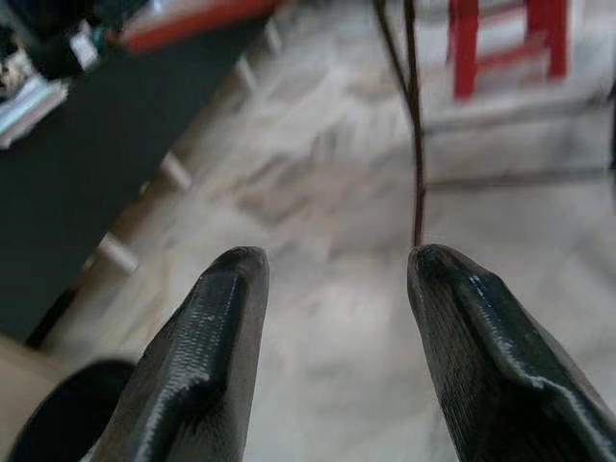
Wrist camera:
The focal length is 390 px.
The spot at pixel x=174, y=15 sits 42 centimetres from the camera.
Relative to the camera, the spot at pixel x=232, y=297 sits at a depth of 7 centimetres.
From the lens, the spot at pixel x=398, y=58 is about 79 centimetres away.
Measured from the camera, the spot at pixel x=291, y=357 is 94 centimetres away.
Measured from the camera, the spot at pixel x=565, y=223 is 93 centimetres away.
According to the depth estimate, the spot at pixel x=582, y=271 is 86 centimetres from the camera.
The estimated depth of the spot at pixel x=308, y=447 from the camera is 81 centimetres.
